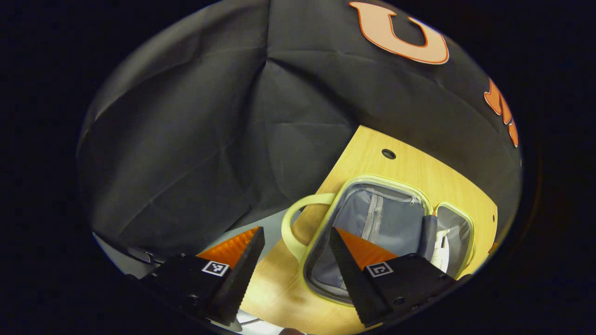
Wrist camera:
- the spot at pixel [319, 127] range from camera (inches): 23.9
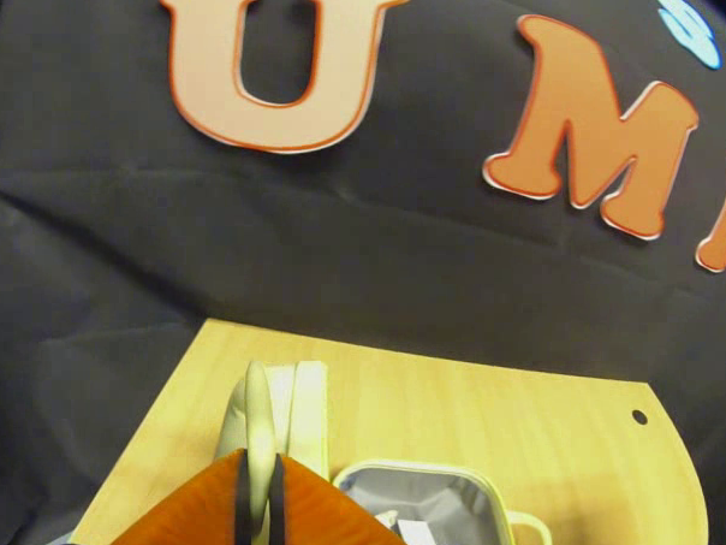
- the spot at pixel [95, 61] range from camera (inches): 15.0
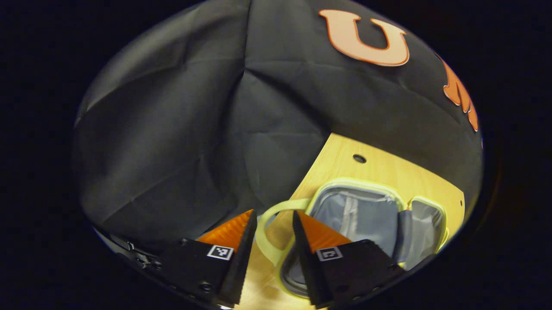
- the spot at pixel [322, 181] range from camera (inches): 14.0
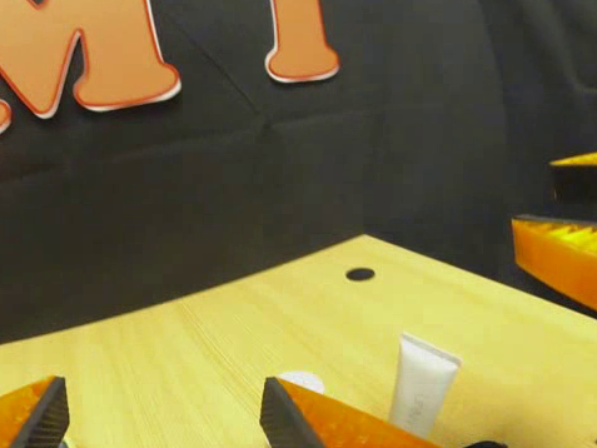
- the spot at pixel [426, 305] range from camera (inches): 24.1
